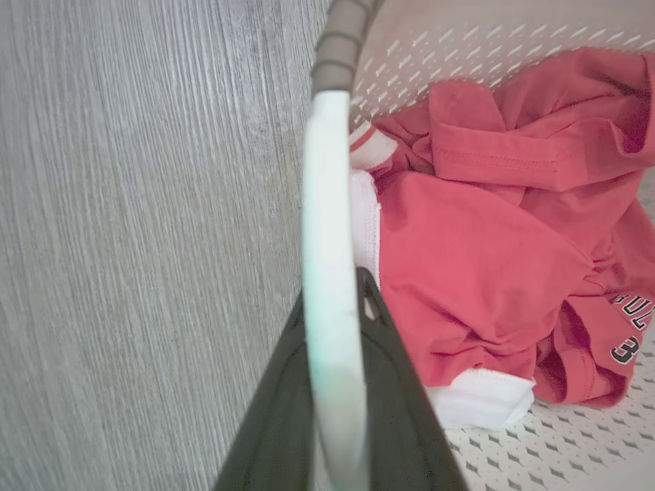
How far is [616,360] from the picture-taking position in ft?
0.642

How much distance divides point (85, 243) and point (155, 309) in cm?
5.6

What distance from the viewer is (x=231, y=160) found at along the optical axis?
0.218m

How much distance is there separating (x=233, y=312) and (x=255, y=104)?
138 mm

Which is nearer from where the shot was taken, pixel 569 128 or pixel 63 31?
pixel 569 128

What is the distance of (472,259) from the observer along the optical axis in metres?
0.176

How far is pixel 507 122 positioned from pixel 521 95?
0.016 m

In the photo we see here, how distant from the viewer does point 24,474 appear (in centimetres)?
20.4

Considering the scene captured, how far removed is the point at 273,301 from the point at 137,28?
192 millimetres

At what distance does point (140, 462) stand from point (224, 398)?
64 mm

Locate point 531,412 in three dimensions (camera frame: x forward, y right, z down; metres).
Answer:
(0.202, 0.129, 0.106)

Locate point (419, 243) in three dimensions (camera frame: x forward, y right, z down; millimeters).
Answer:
(172, 48, -1)

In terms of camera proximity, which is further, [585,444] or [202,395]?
[202,395]

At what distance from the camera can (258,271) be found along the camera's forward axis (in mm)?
225

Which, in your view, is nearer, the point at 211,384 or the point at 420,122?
the point at 420,122

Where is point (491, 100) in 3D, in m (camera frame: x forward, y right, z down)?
(0.175, 0.091, -0.081)

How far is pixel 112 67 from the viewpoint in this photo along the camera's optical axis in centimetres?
20.1

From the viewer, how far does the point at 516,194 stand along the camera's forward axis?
182mm

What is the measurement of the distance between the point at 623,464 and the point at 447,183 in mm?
174

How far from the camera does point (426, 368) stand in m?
0.184

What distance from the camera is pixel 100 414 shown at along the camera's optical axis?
0.691ft
